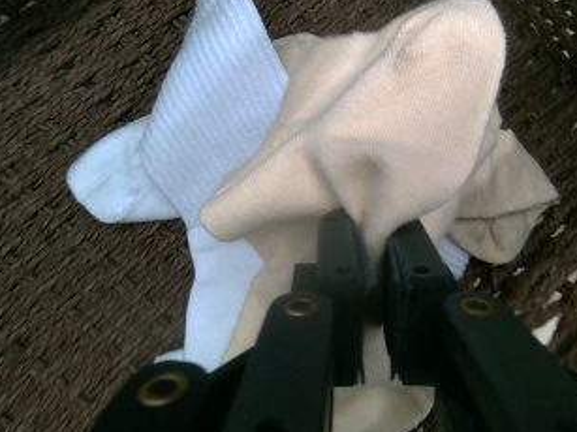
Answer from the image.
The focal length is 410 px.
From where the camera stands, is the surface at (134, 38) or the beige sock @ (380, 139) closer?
beige sock @ (380, 139)
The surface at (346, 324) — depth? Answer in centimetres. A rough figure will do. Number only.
8
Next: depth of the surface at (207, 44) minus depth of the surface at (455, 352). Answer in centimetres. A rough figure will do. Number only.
10
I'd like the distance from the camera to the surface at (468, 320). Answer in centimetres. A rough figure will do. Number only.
7
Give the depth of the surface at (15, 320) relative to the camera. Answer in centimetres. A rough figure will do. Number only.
19
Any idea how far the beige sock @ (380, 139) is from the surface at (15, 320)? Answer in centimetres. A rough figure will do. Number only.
18
